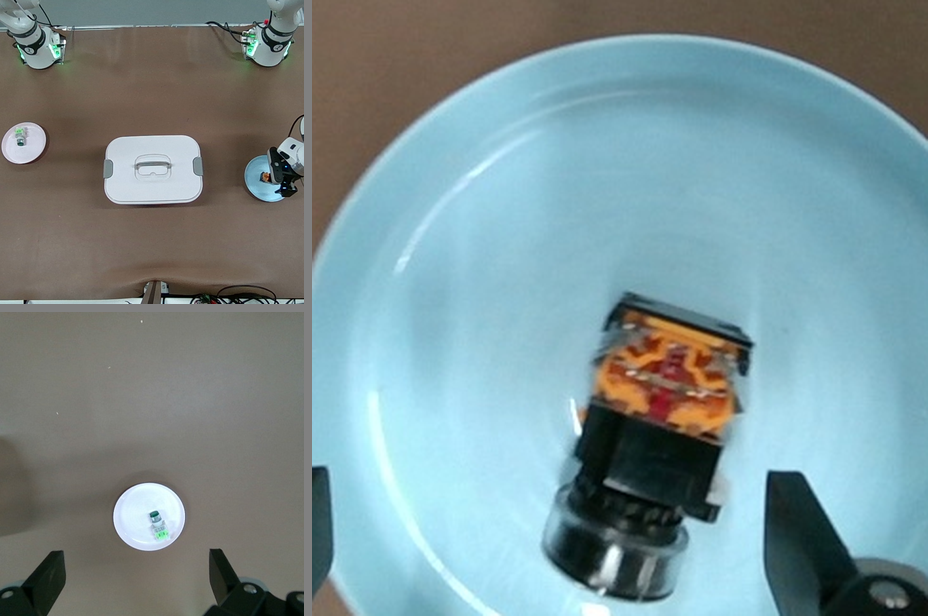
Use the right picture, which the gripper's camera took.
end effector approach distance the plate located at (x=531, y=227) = 3.6 centimeters.
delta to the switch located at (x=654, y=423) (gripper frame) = 2.4 centimeters to the right; 1.8 centimeters up; 0.7 centimeters forward.
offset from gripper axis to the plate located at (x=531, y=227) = 0.7 centimeters to the left; 6.1 centimeters up.
